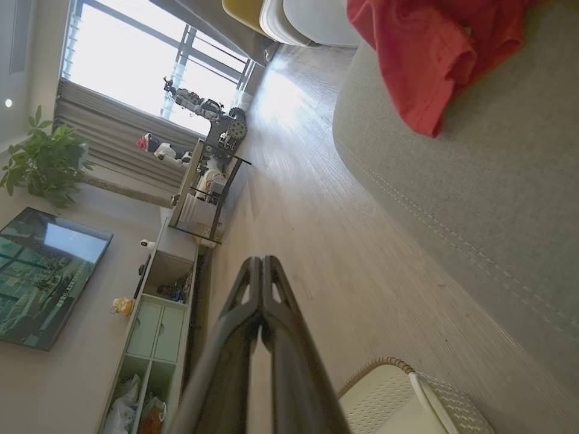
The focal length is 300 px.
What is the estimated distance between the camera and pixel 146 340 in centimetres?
165.4

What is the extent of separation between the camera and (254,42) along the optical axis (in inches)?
115.17

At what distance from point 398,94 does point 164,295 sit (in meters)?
2.440

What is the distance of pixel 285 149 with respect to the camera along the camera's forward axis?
1.737 m

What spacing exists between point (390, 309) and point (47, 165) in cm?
306.4

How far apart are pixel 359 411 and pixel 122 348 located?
61.12 inches

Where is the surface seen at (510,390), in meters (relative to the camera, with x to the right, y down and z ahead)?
(0.302, 0.239, 0.432)

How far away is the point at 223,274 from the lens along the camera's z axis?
2.069 metres

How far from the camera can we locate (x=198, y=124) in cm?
357.4

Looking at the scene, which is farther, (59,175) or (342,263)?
(59,175)

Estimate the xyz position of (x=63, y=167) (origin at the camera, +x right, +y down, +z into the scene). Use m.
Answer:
(-2.067, -0.456, 2.533)

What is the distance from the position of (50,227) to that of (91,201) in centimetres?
59.7

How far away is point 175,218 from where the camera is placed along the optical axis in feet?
7.564

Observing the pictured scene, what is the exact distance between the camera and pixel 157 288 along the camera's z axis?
2372 mm

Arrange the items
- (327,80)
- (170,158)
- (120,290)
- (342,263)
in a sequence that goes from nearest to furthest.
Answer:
1. (342,263)
2. (327,80)
3. (120,290)
4. (170,158)

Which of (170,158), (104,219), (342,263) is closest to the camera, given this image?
(342,263)

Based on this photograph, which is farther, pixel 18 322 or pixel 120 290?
pixel 120 290

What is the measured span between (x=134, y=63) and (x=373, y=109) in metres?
3.802

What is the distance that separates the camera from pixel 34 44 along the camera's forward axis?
9.530ft

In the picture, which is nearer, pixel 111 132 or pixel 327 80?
pixel 327 80

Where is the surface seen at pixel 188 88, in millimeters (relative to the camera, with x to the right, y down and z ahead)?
(-1158, -1471, 3327)

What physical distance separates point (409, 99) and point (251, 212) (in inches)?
66.02

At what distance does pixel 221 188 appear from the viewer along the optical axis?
290.8 cm
